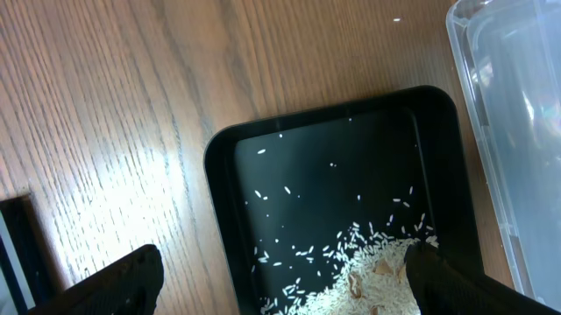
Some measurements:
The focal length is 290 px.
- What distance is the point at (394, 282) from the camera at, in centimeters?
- The depth is 24.4 centimeters.
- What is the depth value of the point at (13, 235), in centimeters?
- Its depth is about 20.8 centimeters.
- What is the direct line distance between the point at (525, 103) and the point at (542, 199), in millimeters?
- Roughly 86 millimeters in a straight line.
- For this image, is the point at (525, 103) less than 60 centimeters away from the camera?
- Yes
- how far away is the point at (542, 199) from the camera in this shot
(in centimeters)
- That's 24.6 centimeters.
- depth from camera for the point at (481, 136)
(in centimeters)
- The point at (481, 136) sits about 25.1 centimeters away.
